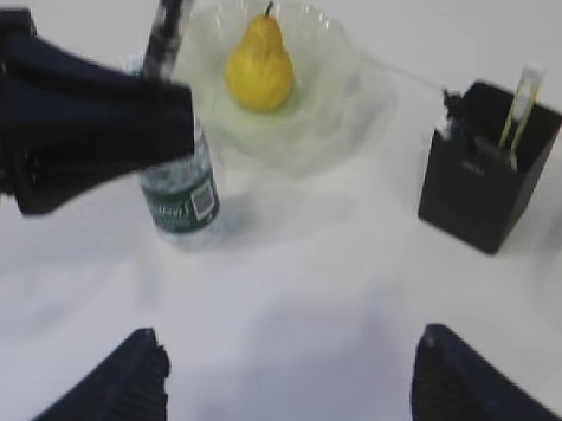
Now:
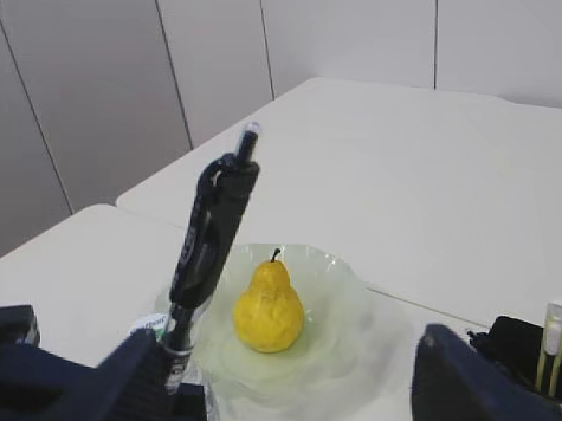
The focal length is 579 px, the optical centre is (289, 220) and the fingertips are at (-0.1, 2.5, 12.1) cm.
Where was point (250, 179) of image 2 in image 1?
out of view
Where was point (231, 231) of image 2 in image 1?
out of view
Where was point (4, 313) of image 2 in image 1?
[4, 16]
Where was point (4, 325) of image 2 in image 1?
[6, 25]
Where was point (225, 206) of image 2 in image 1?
out of view
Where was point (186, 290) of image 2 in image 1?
out of view
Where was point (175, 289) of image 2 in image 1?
out of view
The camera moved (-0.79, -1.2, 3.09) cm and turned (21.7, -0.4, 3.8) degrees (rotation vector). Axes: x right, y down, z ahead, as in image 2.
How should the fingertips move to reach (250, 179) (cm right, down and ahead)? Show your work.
Same point in image 1: out of view, so can't triangulate
Estimated depth ≈ 16.1 cm
Right of the camera = (x - centre x) · depth / focal length = (250 - 289) · 16.1 / 579 = -1.1 cm
Down from the camera = (y - centre y) · depth / focal length = (179 - 220) · 16.1 / 579 = -1.1 cm
From the fingertips = (right, down, depth) - fingertips = (-1.1, -1.1, 16.1) - (-0.1, 2.5, 12.1) = (-1.0, -3.6, 4.0) cm
Between the fingers? no
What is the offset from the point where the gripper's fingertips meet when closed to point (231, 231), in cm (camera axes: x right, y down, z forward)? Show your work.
Same point in image 1: out of view, so can't triangulate
Estimated depth ≈ 17.0 cm
Right of the camera = (x - centre x) · depth / focal length = (231 - 289) · 17.0 / 579 = -1.7 cm
Down from the camera = (y - centre y) · depth / focal length = (231 - 220) · 17.0 / 579 = 0.3 cm
From the fingertips = (right, down, depth) - fingertips = (-1.7, 0.3, 17.0) - (-0.1, 2.5, 12.1) = (-1.6, -2.2, 4.9) cm
Between the fingers? no
